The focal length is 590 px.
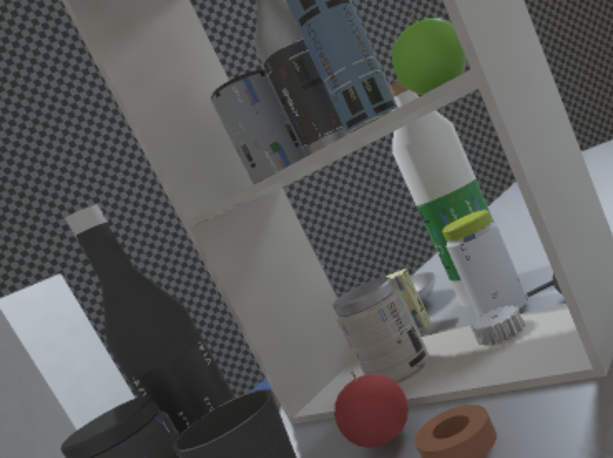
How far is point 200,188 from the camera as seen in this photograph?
69.1cm

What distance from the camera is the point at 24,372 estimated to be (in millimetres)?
1822

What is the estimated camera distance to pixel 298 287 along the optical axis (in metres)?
0.748

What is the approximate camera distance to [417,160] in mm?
761

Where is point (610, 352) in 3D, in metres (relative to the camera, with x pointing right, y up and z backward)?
(0.253, -0.102, -0.459)

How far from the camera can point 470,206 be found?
759 millimetres

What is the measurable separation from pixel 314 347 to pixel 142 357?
0.836 feet

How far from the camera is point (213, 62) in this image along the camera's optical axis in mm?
770

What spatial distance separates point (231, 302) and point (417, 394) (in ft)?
0.762

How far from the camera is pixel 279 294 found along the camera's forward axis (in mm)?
723

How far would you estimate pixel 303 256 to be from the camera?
77.3cm

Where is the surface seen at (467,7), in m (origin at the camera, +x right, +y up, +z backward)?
(0.117, 0.160, -0.436)

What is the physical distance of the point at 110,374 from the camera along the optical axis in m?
1.910

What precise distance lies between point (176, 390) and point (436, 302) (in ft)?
1.541

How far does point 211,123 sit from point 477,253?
34.7cm

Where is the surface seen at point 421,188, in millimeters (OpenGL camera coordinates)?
(150, 54, -771)
